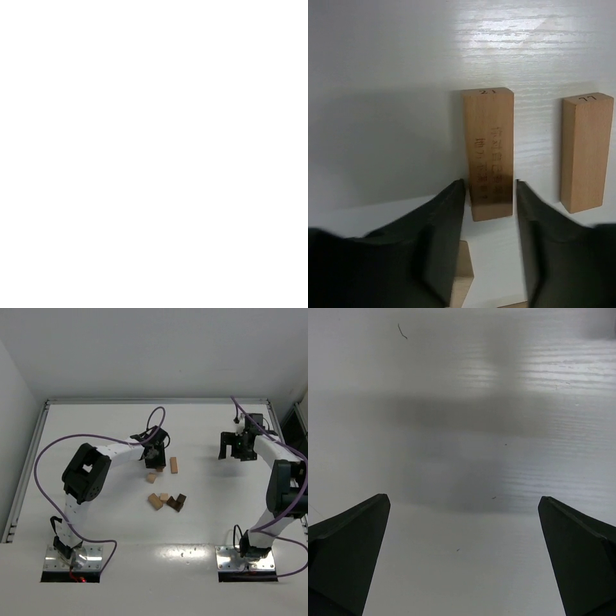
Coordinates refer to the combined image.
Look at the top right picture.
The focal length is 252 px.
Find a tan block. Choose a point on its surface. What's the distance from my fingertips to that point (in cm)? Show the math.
Where the fingertips would meet: at (488, 185), depth: about 14.9 cm
Tan block: at (487, 138), depth: about 12.8 cm
Forward = object depth - fingertip depth = 12.8 - 14.9 = -2.1 cm
Right of the fingertips: about 0.0 cm
Down from the fingertips: about -2.6 cm
Total distance = sqrt(forward^2 + right^2 + down^2) = sqrt((-2.1)^2 + 0.0^2 + (-2.6)^2) = 3.3 cm
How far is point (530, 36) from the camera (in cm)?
12.5
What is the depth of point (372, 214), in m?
0.14
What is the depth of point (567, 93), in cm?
14.4
